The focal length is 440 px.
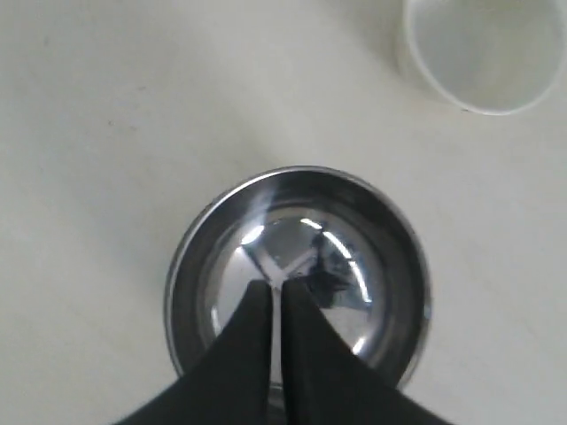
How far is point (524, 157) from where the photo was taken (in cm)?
36.5

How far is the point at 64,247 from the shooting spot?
27.2cm

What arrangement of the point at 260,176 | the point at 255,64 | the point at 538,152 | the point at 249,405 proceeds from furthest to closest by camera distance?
the point at 538,152, the point at 255,64, the point at 260,176, the point at 249,405

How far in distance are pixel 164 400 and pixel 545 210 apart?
379 millimetres

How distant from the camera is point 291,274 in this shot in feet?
0.828

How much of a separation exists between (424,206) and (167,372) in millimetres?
217

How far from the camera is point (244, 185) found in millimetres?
223

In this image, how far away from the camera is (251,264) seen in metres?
0.249

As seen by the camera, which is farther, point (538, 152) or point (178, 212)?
point (538, 152)

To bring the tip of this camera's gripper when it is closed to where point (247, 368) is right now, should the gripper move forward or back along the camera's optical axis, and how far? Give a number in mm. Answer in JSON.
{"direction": "back", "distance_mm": 46}

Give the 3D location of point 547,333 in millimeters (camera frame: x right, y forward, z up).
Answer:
(208, 346, -109)

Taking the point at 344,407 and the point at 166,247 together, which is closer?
the point at 344,407

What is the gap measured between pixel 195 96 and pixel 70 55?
83 millimetres

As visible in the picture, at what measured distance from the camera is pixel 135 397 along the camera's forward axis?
0.889ft

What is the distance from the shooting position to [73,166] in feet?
0.917

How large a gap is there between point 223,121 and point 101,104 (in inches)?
3.14

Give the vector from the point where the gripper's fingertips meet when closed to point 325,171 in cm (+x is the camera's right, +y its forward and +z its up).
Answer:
(2.4, 11.3, 4.4)

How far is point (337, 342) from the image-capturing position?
85 mm

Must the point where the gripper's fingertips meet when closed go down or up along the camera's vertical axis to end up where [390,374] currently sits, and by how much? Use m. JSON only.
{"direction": "down", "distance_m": 0.062}

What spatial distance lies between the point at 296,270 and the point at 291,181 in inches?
2.13

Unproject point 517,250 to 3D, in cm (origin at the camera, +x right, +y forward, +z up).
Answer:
(18.8, 35.1, -4.4)

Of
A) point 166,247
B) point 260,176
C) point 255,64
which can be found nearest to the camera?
point 260,176

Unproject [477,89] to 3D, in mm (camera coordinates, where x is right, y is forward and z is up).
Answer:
(160, 363, 86)

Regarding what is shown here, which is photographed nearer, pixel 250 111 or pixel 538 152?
pixel 250 111

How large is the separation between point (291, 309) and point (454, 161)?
0.951ft

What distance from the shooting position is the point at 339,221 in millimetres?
250

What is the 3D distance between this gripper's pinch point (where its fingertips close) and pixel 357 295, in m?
0.140
